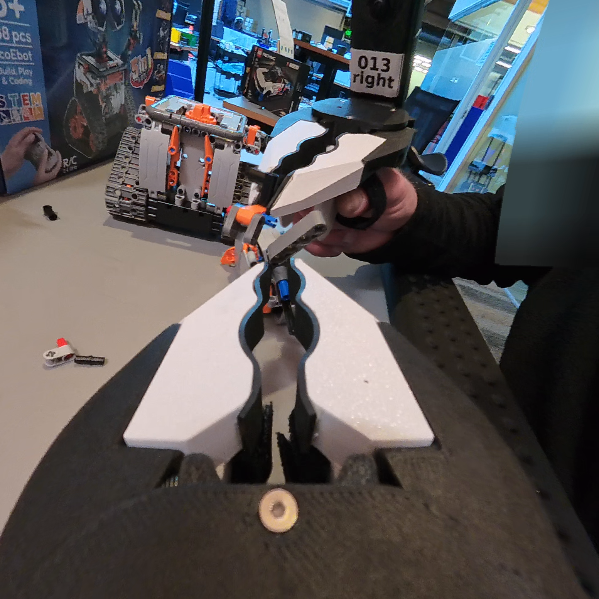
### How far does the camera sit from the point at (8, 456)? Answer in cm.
14.1 centimeters

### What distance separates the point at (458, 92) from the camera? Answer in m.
4.669 meters

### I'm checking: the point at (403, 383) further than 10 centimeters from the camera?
no

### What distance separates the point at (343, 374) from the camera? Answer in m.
0.079 meters

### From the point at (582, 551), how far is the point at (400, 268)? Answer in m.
0.264 meters

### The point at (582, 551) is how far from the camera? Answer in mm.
185 millimeters

